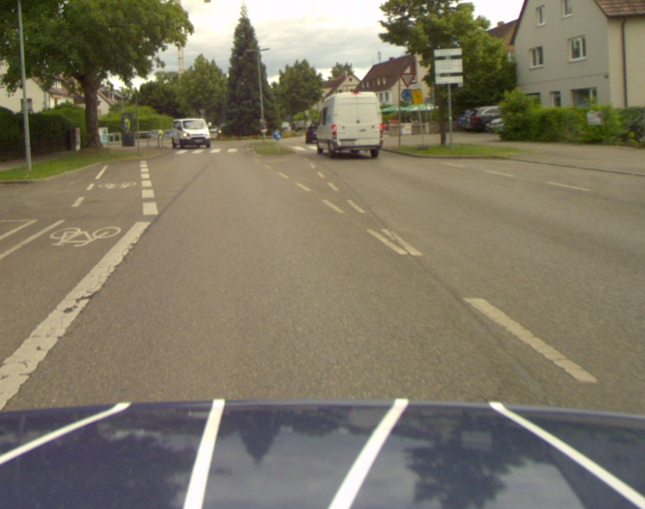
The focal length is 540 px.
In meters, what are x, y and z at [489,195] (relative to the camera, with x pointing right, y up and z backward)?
(3.28, 1.28, -11.93)

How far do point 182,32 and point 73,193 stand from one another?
18206 millimetres

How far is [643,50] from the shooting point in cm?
3143

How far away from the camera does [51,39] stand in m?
18.0

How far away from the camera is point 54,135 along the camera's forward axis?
90.5 ft

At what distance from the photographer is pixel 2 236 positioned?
26.3 ft

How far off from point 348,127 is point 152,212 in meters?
11.8

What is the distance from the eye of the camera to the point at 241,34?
47.6m

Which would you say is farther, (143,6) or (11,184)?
(143,6)

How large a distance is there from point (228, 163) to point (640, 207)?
549 inches

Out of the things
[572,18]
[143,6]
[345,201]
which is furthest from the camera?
[572,18]

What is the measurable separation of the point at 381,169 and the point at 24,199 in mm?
10985

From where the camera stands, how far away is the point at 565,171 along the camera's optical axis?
53.5 ft

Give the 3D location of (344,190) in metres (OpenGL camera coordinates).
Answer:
(0.42, 1.52, -13.11)

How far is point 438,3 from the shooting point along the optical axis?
23745 mm

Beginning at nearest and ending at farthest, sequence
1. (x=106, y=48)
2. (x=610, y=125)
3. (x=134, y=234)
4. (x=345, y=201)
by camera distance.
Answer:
(x=134, y=234) < (x=345, y=201) < (x=106, y=48) < (x=610, y=125)

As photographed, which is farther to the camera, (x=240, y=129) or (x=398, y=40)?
(x=240, y=129)

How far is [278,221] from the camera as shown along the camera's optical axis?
9.15m

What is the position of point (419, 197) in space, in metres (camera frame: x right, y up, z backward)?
(1.90, 1.24, -11.90)

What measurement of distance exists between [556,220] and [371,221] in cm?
280

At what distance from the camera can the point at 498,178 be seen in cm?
1485

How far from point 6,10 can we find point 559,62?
108ft
